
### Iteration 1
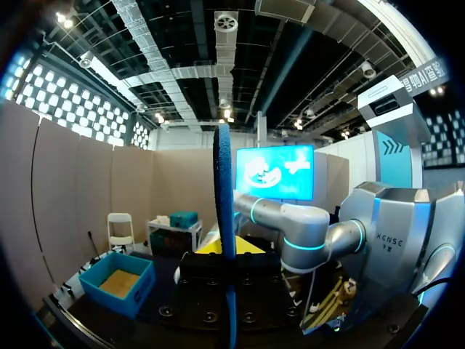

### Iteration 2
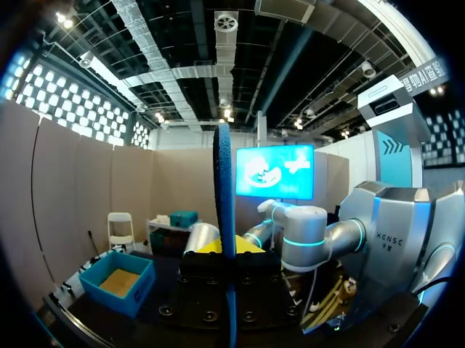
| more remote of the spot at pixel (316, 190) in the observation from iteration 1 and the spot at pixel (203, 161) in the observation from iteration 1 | spot at pixel (203, 161) in the observation from iteration 1 |
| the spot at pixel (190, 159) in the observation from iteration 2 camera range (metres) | 2.5 |
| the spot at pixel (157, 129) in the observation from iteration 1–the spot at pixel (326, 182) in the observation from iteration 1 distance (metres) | 8.5 |
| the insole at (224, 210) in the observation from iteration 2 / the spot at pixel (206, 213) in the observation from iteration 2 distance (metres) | 2.5 |
